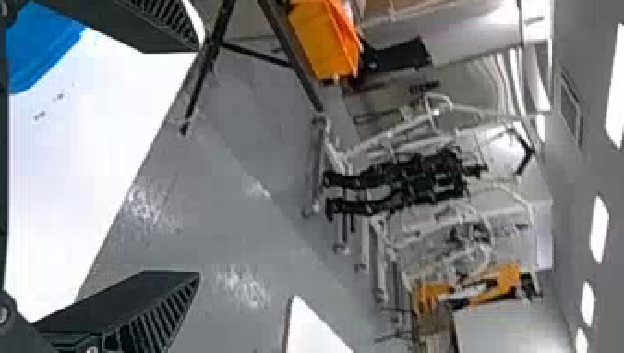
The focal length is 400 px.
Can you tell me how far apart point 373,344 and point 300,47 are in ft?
11.101

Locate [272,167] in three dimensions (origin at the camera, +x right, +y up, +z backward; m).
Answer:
(-0.265, 0.065, -2.773)

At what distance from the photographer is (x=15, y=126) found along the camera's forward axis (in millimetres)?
443

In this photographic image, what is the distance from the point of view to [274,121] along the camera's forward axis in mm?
2951

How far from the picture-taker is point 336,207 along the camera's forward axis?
3444 mm

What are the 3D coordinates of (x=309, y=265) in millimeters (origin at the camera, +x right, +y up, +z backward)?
(-14, -647, -2973)

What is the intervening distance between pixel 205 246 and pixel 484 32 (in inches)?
168.12

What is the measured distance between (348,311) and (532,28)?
3771 mm

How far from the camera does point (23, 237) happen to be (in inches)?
17.01

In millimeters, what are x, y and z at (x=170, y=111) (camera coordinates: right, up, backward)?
(-648, 301, -1894)

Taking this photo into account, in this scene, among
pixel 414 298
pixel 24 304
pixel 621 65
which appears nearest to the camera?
pixel 24 304

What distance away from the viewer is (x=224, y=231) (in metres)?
2.089

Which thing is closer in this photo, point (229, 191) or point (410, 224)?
point (229, 191)

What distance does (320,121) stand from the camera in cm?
382.5

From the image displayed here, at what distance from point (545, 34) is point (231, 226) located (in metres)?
4.433

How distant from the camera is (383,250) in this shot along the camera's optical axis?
4803 millimetres

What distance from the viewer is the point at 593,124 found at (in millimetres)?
4081

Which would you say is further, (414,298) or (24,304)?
(414,298)

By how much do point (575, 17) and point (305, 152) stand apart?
3.101m

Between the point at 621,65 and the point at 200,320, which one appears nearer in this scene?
the point at 200,320

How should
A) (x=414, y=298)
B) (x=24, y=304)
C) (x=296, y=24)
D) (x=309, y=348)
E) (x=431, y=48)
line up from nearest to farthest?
1. (x=24, y=304)
2. (x=309, y=348)
3. (x=296, y=24)
4. (x=431, y=48)
5. (x=414, y=298)

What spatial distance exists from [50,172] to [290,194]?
8.193 feet

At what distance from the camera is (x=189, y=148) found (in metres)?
1.969
